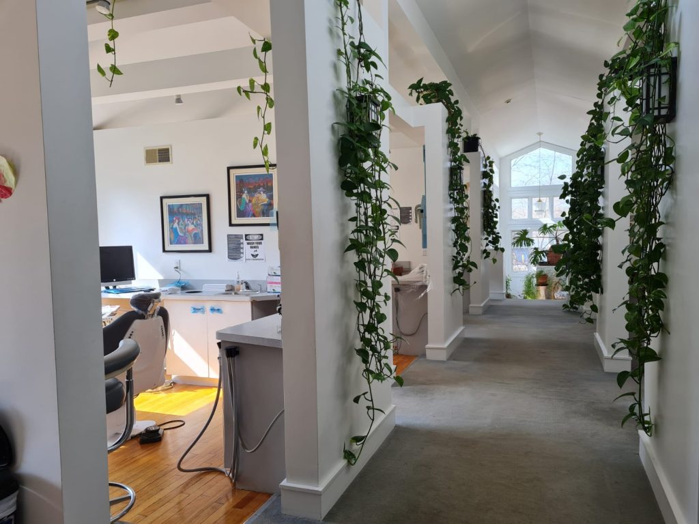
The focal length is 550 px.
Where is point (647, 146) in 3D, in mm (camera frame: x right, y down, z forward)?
(1318, -512, 2416)

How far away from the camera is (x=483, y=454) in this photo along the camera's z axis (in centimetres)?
301

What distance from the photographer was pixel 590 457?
292 centimetres

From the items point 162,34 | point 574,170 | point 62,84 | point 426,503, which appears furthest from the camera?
point 574,170

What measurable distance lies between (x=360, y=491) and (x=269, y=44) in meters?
2.10

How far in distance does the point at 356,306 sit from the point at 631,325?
125cm

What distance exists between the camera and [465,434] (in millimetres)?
3303

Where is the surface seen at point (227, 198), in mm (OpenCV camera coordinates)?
(-1326, -687, 5945)

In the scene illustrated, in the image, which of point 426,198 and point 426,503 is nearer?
point 426,503

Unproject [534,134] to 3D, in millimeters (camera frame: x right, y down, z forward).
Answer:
(4107, -2847, 12148)

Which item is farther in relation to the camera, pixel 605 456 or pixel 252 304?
pixel 252 304

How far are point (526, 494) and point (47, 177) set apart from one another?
236 cm

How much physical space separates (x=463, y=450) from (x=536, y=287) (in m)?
9.87

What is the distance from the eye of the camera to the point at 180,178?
242 inches

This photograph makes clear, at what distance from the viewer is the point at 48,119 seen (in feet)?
3.79

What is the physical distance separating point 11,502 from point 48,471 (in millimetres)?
106

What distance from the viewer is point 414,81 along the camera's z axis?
6.62m

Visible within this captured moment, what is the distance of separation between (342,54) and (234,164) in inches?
140

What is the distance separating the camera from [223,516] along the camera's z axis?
8.25ft

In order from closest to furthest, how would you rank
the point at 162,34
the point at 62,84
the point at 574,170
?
the point at 62,84 → the point at 162,34 → the point at 574,170

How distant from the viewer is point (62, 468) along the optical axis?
118cm

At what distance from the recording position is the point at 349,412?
8.89ft
